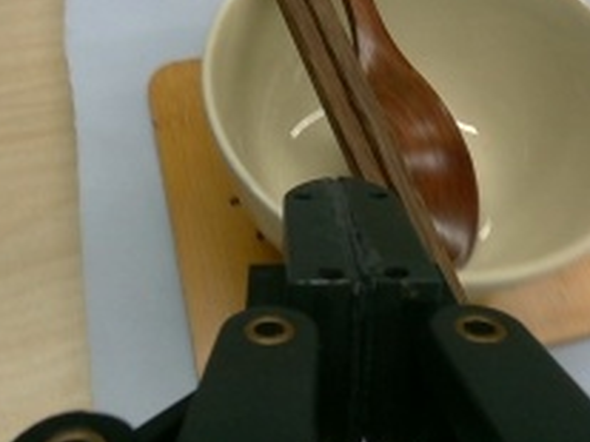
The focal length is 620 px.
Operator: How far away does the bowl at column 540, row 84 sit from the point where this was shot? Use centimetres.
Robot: Looks like 20.2 centimetres.
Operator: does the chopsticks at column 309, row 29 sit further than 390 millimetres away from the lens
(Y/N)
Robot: N
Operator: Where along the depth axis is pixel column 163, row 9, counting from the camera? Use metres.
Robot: It's roughly 0.264 metres from the lens.
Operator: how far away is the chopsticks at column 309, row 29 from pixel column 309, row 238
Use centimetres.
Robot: Approximately 9.5 centimetres.
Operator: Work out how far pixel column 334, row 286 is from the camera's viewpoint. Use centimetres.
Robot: Approximately 7.9 centimetres.
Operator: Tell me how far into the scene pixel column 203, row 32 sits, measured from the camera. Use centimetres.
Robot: The depth is 26.0 centimetres.
